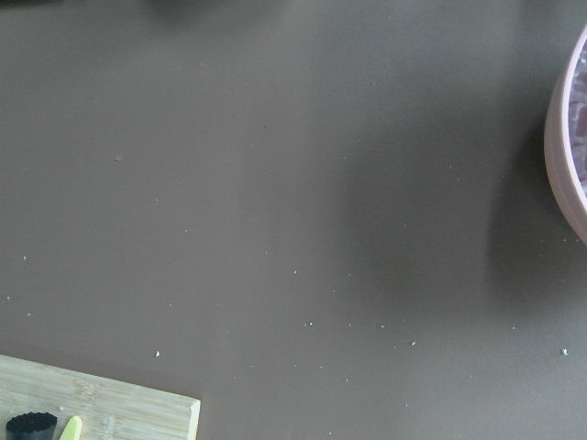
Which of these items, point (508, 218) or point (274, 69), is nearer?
point (508, 218)

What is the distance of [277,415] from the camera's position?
0.313 m

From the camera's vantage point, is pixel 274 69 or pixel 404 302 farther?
pixel 274 69

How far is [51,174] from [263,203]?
18.6cm

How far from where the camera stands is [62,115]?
36.0cm

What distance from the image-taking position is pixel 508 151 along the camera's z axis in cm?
30.0

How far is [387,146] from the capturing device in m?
0.314

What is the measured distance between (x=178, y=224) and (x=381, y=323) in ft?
0.568

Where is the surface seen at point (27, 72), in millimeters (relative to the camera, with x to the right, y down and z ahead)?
(-233, -127, 369)

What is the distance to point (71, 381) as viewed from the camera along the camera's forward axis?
324 millimetres

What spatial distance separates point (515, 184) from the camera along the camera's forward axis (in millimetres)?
298

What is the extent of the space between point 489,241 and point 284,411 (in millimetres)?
192

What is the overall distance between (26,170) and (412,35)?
335 mm

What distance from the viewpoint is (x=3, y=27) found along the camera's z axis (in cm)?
37.6

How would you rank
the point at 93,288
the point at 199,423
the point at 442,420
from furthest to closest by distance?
the point at 93,288 → the point at 199,423 → the point at 442,420

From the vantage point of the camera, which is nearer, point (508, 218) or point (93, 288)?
point (508, 218)

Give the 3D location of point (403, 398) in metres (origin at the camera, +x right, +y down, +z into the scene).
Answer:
(0.077, 0.127, 0.300)

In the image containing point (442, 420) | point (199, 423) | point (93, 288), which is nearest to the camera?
point (442, 420)

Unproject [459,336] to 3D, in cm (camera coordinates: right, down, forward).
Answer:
(11.5, 8.3, 29.7)

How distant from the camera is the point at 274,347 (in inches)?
12.50

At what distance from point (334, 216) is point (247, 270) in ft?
0.257

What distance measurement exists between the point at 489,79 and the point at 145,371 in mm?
340

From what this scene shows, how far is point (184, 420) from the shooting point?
0.309 m
